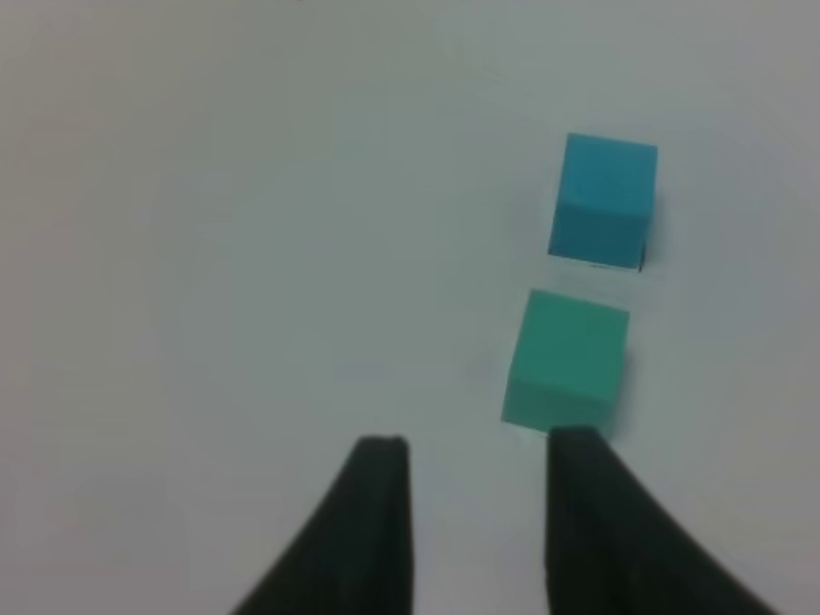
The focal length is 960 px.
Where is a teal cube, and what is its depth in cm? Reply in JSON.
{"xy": [566, 373], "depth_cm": 34.4}
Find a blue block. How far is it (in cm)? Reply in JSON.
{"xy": [609, 176], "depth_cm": 39.7}
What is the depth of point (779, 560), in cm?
11.2
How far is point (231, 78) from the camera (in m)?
0.474
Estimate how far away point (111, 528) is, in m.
0.094
